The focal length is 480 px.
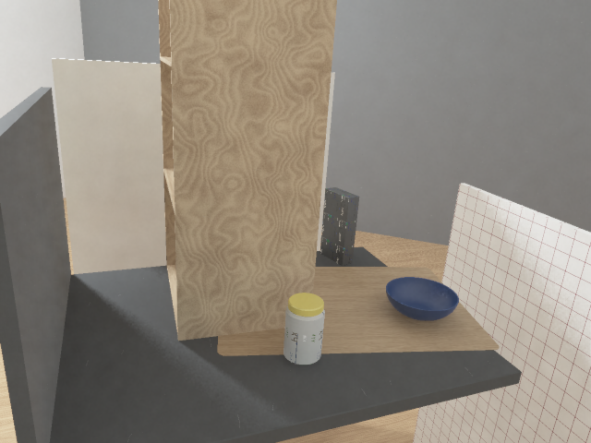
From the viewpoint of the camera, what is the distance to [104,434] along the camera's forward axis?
685 mm

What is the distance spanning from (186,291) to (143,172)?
666 millimetres

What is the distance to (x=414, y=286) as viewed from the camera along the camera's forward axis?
1129 millimetres

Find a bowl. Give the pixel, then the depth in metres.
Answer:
(421,298), 1.114 metres

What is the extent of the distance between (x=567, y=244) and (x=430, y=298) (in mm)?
367

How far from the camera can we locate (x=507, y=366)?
89.8cm

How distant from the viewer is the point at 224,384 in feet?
2.63

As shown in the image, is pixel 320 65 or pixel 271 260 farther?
pixel 271 260

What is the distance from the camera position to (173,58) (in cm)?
74.2

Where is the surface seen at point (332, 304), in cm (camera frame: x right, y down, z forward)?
(8.5, 18.8, 108.3)

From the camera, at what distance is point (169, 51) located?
1040 millimetres

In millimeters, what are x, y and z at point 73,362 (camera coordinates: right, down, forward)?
(-388, 246, 833)

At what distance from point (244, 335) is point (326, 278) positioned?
330mm

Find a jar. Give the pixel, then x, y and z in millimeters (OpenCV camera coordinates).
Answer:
[304, 329], at (15, 187, 831)

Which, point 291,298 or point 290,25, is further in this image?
point 291,298

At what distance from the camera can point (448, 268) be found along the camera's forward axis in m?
1.57

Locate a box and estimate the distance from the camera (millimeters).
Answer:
(339,225), 1268 millimeters

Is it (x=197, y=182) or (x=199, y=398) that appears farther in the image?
(x=197, y=182)

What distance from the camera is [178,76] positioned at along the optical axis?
29.66 inches

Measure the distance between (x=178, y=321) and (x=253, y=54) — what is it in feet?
1.64
